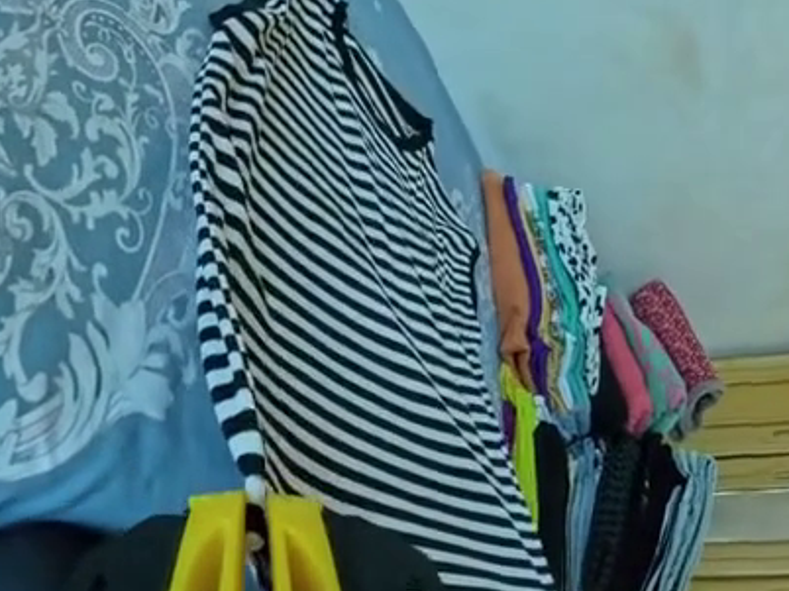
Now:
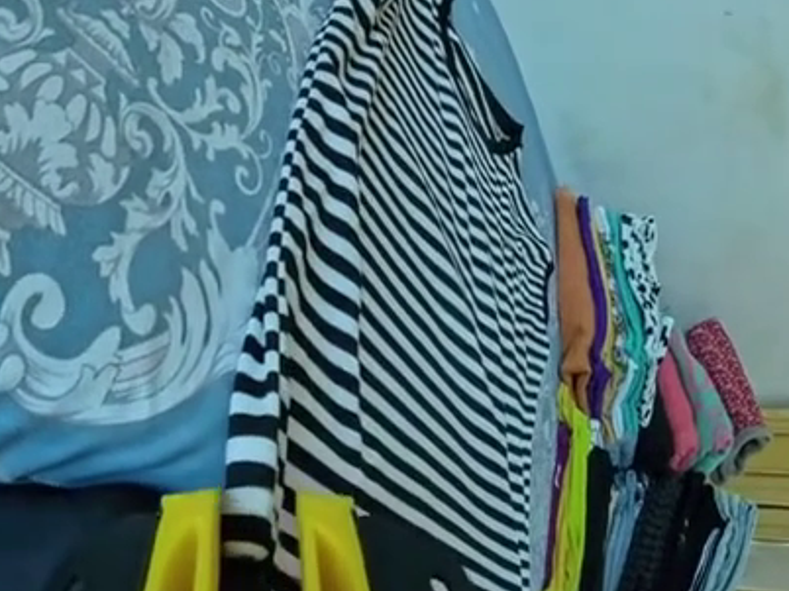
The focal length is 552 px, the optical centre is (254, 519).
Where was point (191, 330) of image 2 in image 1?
[82, 387]
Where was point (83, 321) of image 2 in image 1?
out of view
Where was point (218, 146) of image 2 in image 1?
[97, 213]
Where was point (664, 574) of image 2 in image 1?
[628, 536]
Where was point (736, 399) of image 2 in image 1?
[686, 356]
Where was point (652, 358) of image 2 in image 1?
[589, 328]
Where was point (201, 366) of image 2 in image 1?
[94, 416]
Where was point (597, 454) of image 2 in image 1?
[544, 429]
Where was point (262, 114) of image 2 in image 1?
[140, 172]
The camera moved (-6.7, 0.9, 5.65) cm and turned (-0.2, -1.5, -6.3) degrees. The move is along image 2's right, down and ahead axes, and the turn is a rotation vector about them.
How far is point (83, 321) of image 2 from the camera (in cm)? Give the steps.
In image 1: out of view, so can't triangulate
Depth by eye: about 28.4 cm
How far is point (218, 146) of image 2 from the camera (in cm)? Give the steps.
In image 1: (97, 213)
Lens distortion: too large to triangulate
Depth by eye: about 36.8 cm
